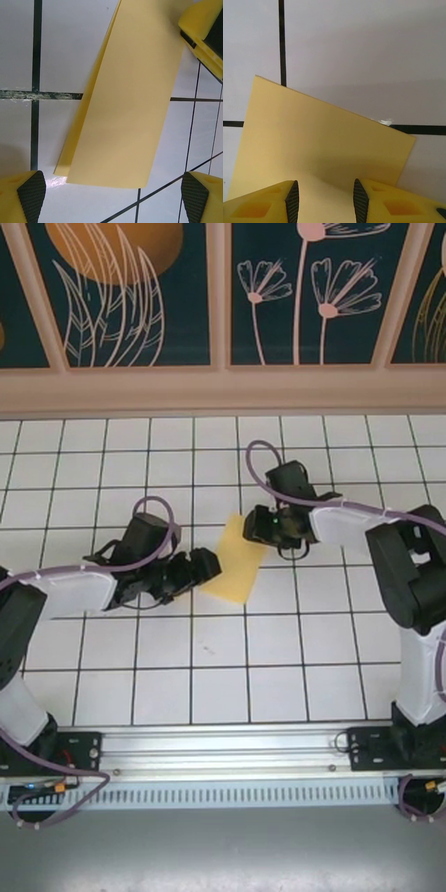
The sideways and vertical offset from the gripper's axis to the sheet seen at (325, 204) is 0.0 inches left and 0.6 inches down.
